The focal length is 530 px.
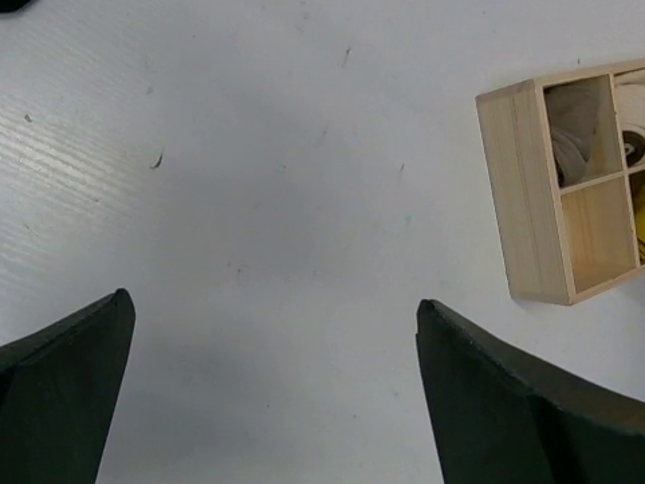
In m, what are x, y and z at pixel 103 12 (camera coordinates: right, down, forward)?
(-0.119, -0.125, 0.279)

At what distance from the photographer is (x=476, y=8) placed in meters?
0.400

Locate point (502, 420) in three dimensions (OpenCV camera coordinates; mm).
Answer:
(30, 30, 90)

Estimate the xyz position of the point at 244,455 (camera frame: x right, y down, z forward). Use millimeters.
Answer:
(-48, 132, 320)

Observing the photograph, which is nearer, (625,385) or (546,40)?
(546,40)

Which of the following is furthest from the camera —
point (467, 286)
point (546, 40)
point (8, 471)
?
point (546, 40)

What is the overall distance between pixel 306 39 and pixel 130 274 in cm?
18.3

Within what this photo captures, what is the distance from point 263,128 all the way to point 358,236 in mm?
96

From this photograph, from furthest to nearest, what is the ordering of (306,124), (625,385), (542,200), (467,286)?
(625,385), (467,286), (542,200), (306,124)

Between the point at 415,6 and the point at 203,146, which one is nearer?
the point at 203,146

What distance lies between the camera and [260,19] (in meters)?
0.321

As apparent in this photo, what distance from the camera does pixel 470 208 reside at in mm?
400

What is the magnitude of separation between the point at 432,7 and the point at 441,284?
20.0 cm

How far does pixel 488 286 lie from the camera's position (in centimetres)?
41.0

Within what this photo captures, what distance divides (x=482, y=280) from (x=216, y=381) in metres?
0.215

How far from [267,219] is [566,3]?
1.059ft

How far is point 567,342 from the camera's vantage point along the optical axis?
452 mm

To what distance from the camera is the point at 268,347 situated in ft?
1.072

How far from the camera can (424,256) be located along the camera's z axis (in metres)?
0.381

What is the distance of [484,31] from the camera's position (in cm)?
40.4

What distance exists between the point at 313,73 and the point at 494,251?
195 millimetres

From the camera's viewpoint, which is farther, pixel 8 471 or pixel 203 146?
pixel 203 146

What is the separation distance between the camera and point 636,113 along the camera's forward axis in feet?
1.350
